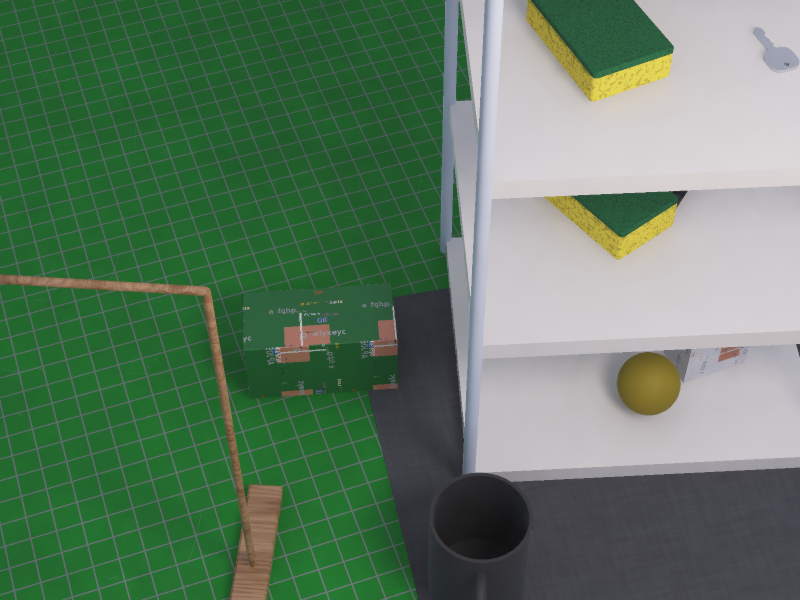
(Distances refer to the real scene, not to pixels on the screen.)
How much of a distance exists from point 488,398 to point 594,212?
0.770 feet

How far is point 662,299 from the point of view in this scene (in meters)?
1.19

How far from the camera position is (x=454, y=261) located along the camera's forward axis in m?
1.46

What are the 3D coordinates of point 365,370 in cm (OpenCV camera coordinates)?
(-3.2, 6.5, 136.3)

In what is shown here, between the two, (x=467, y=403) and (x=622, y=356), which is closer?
(x=467, y=403)

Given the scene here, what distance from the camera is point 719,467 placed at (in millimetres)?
1325

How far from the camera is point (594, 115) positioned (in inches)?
41.76

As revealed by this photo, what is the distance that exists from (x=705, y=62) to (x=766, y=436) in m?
0.40

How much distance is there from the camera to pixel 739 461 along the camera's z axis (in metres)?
1.32

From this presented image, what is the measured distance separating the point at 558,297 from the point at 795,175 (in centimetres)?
23.5

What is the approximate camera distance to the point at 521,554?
3.853 ft

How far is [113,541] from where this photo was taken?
1292 mm

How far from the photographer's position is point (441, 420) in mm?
1367

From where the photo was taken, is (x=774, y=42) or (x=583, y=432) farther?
(x=583, y=432)

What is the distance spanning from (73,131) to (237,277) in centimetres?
28.2

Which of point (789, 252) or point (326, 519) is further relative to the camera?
point (326, 519)

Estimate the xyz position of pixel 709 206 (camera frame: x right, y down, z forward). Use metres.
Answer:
(0.262, -0.079, 1.256)
